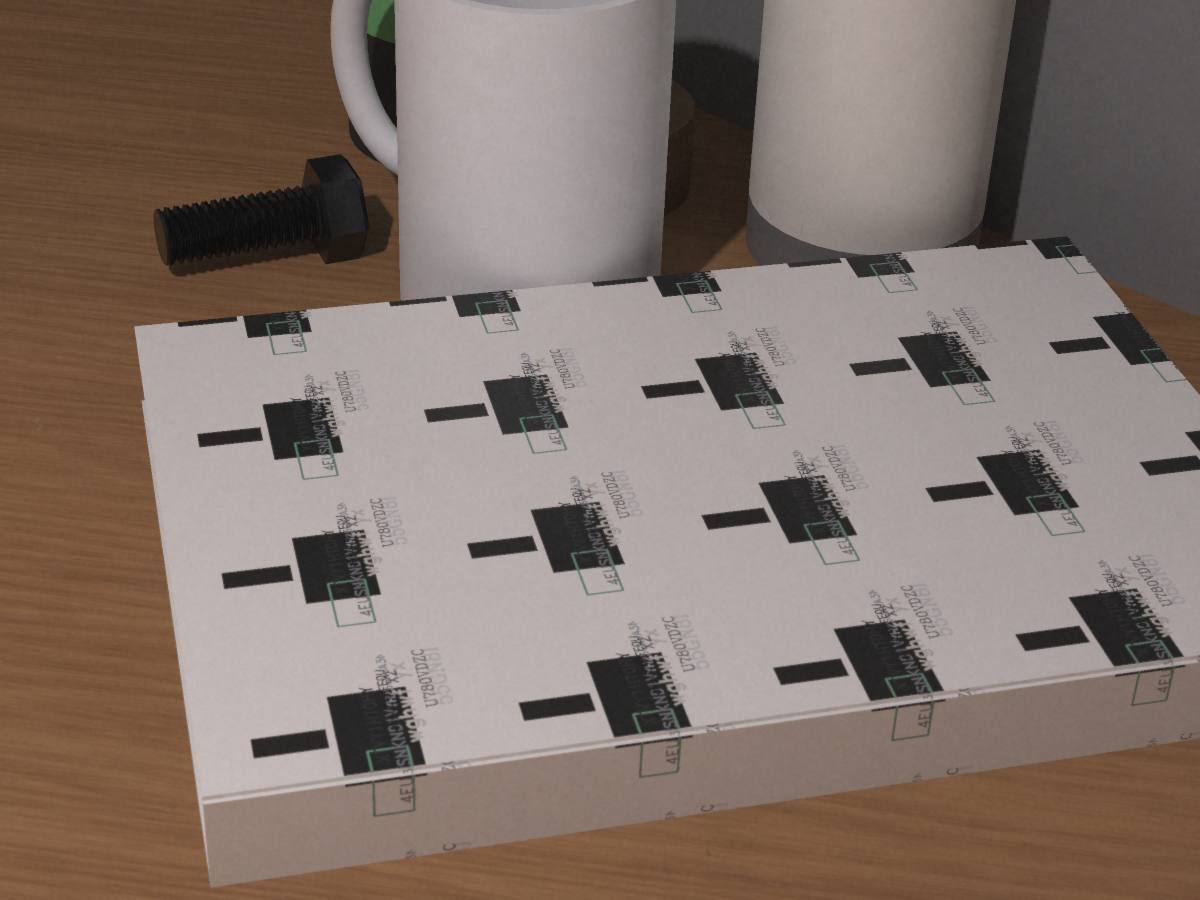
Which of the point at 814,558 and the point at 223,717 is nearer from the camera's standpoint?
the point at 223,717

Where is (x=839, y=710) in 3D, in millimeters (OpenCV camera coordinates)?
(47, 51, 436)

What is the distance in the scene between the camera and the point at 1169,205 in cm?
59.6

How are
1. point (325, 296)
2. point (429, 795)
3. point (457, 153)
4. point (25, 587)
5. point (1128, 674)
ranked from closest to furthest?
point (429, 795)
point (1128, 674)
point (25, 587)
point (457, 153)
point (325, 296)

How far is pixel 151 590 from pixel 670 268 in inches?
7.42

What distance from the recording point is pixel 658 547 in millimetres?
475

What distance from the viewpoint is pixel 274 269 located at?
23.95 inches

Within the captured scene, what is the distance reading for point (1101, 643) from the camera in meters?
0.454

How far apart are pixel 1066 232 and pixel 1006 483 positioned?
0.146 meters

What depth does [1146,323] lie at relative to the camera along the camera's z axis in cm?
60.1

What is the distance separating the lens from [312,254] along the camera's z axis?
2.020 feet

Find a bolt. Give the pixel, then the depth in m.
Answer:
(273, 218), 0.598 m

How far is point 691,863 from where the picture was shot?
43.1cm

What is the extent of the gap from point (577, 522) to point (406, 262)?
0.422 feet

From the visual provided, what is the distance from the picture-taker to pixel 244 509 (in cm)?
48.1

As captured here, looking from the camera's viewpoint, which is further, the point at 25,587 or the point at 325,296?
the point at 325,296

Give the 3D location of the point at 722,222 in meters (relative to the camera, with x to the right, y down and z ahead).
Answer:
(0.035, -0.065, 0.638)

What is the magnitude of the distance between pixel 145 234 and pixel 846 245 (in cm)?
19.3
